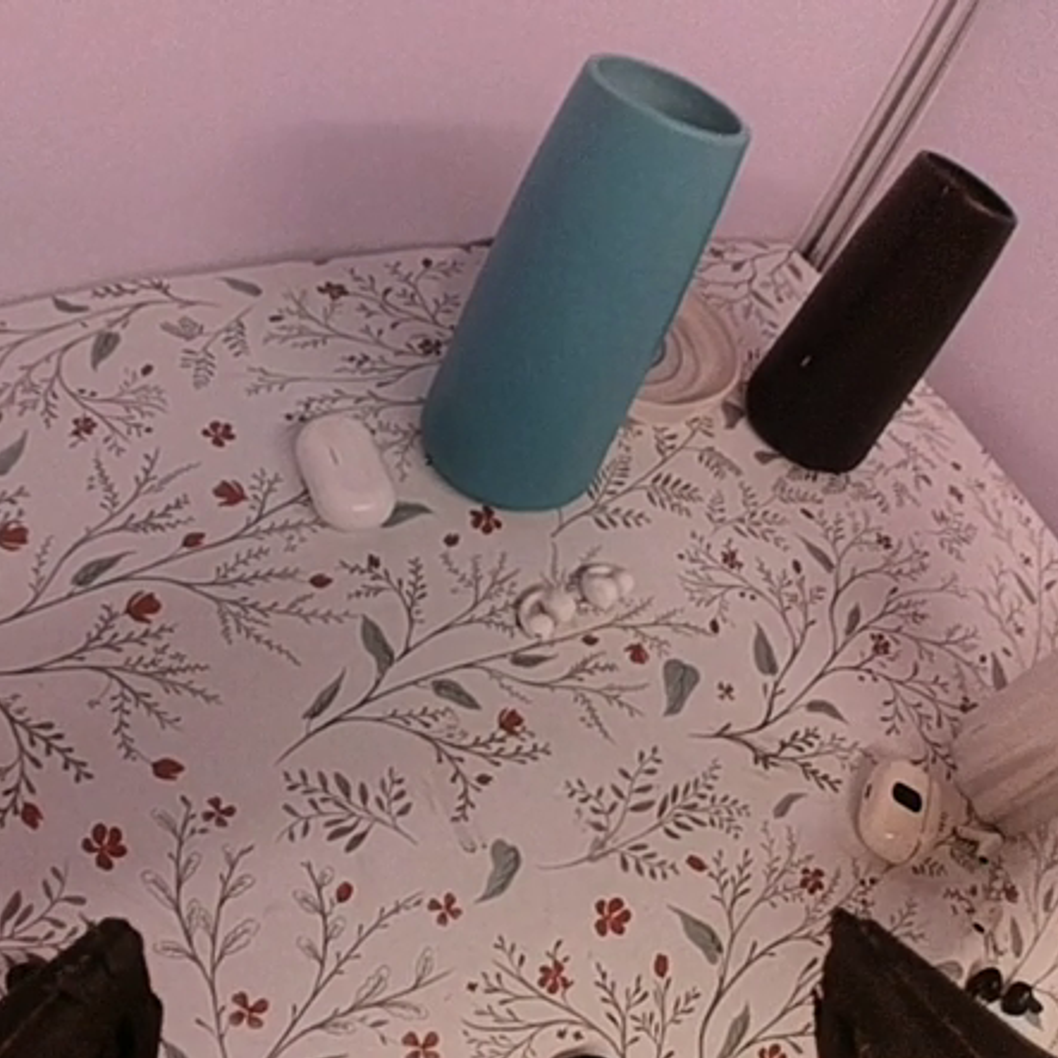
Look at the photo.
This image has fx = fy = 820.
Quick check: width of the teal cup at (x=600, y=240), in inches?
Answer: 3.2
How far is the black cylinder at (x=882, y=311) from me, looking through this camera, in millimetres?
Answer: 418
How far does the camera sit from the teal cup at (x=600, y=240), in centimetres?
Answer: 29.1
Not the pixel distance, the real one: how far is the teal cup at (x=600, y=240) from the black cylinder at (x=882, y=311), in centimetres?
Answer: 22.6
